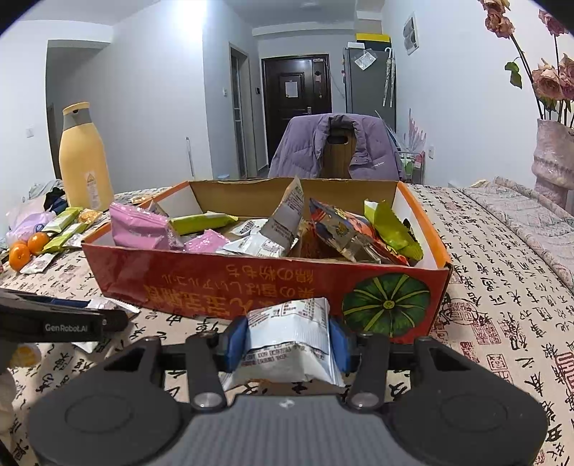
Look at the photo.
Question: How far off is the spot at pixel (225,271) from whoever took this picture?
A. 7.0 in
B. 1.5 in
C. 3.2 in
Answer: A

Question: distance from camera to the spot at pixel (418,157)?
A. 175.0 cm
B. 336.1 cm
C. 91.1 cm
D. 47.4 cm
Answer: A

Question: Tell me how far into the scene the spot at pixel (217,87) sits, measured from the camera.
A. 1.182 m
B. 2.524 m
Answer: B

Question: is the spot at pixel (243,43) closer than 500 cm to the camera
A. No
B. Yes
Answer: B

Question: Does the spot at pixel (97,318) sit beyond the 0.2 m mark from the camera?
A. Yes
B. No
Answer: B

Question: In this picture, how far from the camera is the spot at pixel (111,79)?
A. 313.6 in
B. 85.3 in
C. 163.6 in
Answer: B

